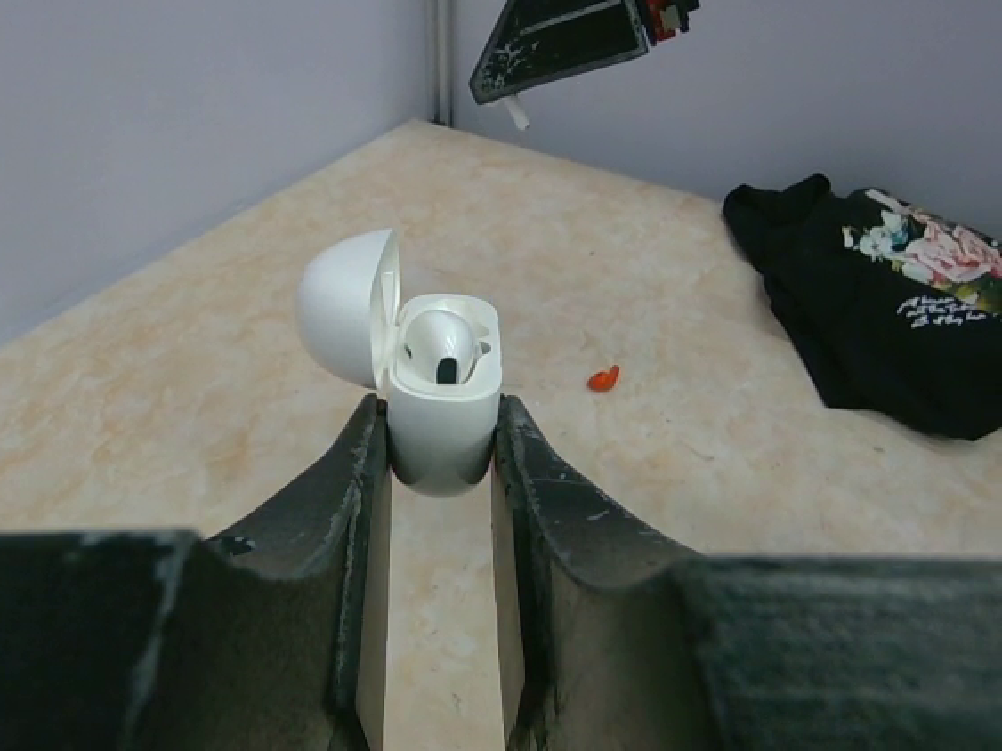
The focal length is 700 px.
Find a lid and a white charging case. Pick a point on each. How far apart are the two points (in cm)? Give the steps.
Lid: pixel (351, 287), depth ≈ 12.0 cm
White charging case: pixel (426, 355), depth ≈ 12.2 cm
Gap across the image ≈ 1.7 cm
Depth gap = 12.2 - 12.0 = 0.2 cm
Distance = sqrt(gap across the image^2 + depth gap^2) = sqrt(1.7^2 + 0.2^2) = 1.7 cm
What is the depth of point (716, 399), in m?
0.514
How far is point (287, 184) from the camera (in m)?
0.795
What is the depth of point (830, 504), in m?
0.439
